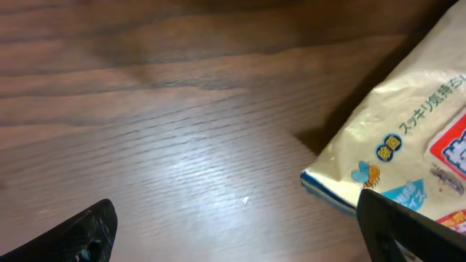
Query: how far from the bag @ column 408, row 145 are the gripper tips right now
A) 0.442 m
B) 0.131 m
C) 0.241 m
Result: B)
